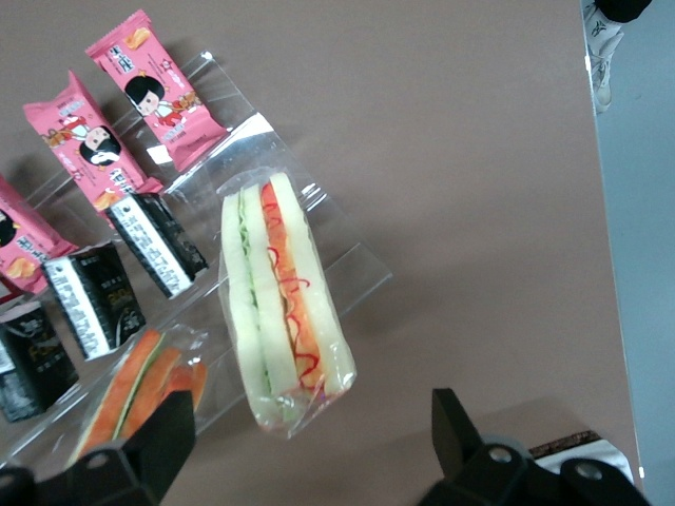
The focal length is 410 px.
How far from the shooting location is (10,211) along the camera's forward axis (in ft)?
1.096

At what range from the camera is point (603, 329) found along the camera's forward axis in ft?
1.561

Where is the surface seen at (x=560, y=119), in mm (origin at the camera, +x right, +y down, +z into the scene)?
(236, -145, 436)

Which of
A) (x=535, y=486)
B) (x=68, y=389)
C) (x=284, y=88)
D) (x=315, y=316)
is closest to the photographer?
(x=535, y=486)

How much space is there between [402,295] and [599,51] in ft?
3.375

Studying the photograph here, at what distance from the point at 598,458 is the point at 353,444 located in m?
0.278

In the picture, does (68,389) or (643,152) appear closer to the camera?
(68,389)

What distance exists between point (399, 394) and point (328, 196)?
240 mm

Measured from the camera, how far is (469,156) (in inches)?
17.06

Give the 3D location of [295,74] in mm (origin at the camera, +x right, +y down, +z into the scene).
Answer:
(-46, -179, 405)

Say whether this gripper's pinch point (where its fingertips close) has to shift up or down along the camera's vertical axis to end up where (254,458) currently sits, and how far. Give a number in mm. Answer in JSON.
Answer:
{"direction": "down", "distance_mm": 181}

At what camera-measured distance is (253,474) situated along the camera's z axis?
0.465 m

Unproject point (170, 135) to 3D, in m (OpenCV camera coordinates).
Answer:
(-0.144, -0.099, 0.338)

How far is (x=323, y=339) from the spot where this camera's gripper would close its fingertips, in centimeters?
4.2

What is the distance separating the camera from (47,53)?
0.380 metres

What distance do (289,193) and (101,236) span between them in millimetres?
262

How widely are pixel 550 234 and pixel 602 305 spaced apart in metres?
0.110

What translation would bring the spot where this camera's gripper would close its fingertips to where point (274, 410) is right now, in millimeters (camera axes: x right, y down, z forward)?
(-21, 18, 28)

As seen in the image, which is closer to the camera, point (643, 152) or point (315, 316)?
point (315, 316)

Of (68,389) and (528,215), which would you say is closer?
(68,389)

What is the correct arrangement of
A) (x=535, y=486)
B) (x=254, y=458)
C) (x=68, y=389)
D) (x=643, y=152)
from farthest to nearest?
(x=643, y=152), (x=254, y=458), (x=68, y=389), (x=535, y=486)

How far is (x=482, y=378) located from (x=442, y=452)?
38.1cm

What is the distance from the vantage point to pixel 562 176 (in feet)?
1.460

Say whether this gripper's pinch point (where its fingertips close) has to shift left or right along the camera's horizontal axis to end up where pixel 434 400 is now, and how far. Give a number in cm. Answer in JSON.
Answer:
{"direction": "right", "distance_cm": 4.0}

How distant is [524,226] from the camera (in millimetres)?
450

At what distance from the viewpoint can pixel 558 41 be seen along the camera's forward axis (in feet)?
1.393

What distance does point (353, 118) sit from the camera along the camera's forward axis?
1.367 ft
